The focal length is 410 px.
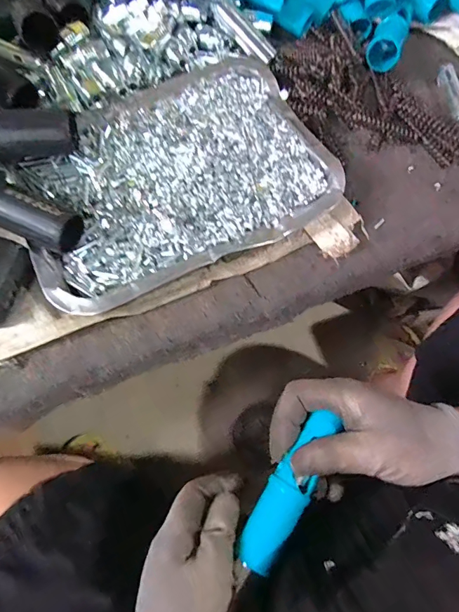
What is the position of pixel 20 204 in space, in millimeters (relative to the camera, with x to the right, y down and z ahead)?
(-149, -73, 290)

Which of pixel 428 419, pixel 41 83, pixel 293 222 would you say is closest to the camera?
pixel 428 419

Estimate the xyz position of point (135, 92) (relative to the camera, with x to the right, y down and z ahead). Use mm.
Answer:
(-86, -196, 373)

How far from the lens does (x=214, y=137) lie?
33.8 cm

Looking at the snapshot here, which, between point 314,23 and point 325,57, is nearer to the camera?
point 325,57

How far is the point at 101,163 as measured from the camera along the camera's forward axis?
1.129 ft

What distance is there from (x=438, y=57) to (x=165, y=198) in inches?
14.10

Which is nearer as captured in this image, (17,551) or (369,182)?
(17,551)

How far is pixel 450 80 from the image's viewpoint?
418 millimetres

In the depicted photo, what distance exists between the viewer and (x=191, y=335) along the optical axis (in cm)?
31.4

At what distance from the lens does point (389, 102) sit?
40.2 cm

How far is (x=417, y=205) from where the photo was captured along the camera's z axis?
0.363 metres

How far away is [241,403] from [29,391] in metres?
0.602

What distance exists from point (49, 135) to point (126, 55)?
127 mm

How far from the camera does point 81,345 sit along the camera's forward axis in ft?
0.990

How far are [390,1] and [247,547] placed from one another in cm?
51.3

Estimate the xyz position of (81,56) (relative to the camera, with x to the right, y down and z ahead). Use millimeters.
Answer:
(-140, -236, 384)

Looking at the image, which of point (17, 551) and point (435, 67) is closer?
point (17, 551)

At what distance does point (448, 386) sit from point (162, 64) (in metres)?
0.462

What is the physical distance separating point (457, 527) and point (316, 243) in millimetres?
217

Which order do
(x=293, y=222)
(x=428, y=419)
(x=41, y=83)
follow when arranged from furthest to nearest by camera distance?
(x=41, y=83), (x=293, y=222), (x=428, y=419)

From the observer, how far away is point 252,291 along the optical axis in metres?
0.325

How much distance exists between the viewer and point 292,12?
437 millimetres
